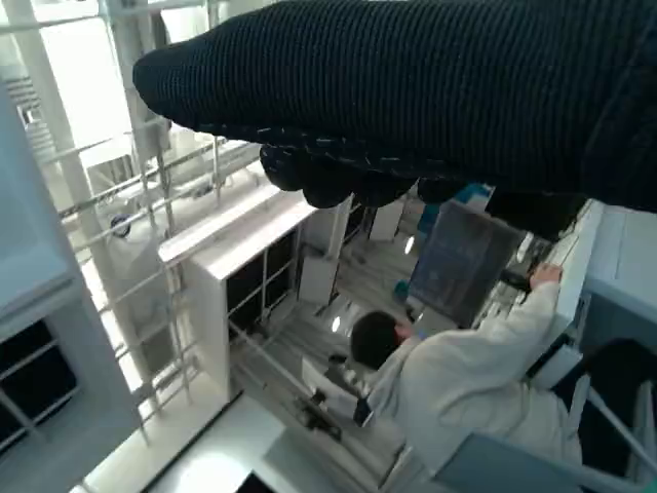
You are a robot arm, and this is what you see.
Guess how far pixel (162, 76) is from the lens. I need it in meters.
The camera is 0.081 m from pixel (162, 76).
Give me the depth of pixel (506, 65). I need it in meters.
0.055 m or so.
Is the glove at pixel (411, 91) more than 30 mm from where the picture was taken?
Yep
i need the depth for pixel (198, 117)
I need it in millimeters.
About 82 mm from the camera.
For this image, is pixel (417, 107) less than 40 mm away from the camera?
Nope
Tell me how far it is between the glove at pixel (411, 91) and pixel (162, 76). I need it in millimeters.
It comes to 51 mm.
